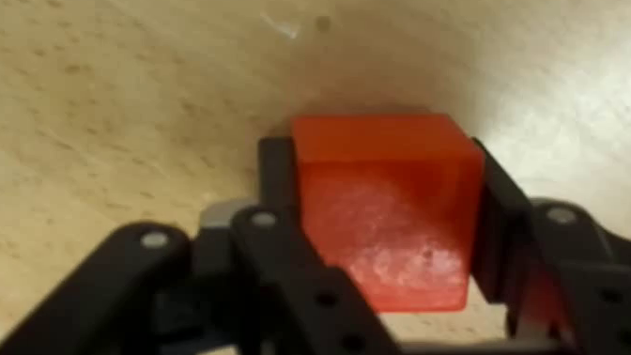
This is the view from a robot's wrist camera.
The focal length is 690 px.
<question>Does the spot at pixel [585, 47] or the spot at pixel [527, 257] sit farther from the camera?</question>
<answer>the spot at pixel [585, 47]</answer>
<question>Does the spot at pixel [310, 342] lie beyond 8 inches of the camera?</question>
<answer>no</answer>
<question>Report the point-to-point distance between the spot at pixel [577, 113] and the spot at pixel [527, 257].</question>
<answer>roughly 2.3 inches</answer>
